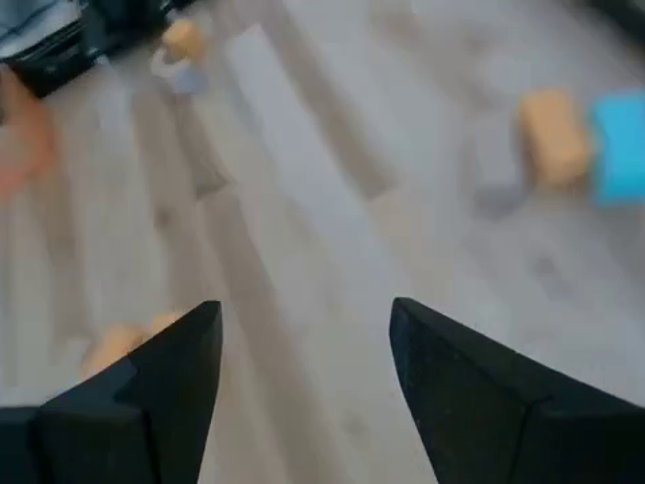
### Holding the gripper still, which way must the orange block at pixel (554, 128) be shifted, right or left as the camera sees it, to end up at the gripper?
left

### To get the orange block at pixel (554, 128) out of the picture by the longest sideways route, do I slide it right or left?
left

